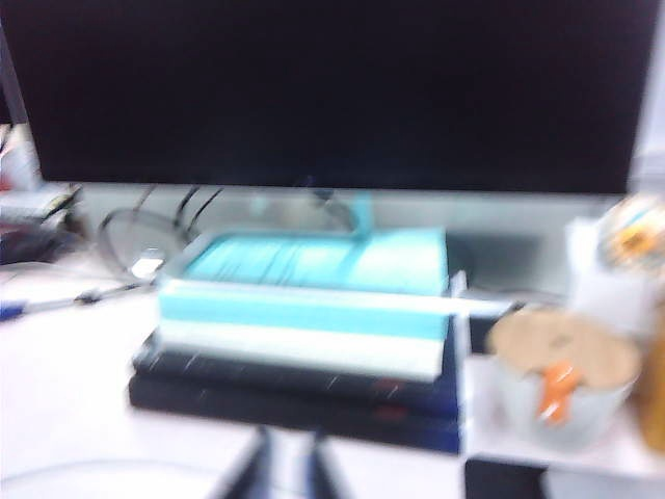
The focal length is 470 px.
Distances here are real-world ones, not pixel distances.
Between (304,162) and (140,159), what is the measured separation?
15.4 cm

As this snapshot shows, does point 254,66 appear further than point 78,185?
No

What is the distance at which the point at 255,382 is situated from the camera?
1.306 feet

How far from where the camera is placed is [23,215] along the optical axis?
74.7 centimetres

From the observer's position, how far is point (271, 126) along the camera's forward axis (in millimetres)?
401

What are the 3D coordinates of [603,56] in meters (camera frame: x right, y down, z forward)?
(0.192, -0.139, 0.343)

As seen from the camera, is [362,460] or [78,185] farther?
[78,185]

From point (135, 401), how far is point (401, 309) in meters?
0.247

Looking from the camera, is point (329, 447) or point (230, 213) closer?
point (329, 447)

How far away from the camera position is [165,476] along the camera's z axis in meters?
0.358

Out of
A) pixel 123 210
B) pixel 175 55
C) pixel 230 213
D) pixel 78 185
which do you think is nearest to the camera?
pixel 175 55

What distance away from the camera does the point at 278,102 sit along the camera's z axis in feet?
1.286

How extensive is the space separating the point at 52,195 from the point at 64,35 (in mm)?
469

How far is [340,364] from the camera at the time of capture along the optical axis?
396 mm

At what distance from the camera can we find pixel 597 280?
0.394 metres

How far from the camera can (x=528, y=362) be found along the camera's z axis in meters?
0.349

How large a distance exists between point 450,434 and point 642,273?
0.655 feet

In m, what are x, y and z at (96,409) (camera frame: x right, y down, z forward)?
(-0.217, 0.144, 0.425)

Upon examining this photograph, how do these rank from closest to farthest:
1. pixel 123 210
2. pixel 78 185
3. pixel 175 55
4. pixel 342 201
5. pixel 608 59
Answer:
pixel 608 59 < pixel 175 55 < pixel 78 185 < pixel 342 201 < pixel 123 210

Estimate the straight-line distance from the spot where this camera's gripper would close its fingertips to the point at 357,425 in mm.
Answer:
304

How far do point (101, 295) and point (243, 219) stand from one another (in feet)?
0.690

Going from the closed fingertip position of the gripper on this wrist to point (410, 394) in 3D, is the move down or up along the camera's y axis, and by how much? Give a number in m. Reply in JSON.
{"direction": "down", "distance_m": 0.078}

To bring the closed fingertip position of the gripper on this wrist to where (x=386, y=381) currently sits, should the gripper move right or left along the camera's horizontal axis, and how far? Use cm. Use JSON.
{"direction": "right", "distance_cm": 4.7}

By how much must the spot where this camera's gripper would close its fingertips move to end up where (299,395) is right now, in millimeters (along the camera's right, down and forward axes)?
(-23, 85, 297)

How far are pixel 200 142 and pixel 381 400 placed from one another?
0.269 meters

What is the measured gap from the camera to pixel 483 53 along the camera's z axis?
0.355 m

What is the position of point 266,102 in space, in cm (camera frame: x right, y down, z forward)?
(-6.0, -12.1, 39.4)
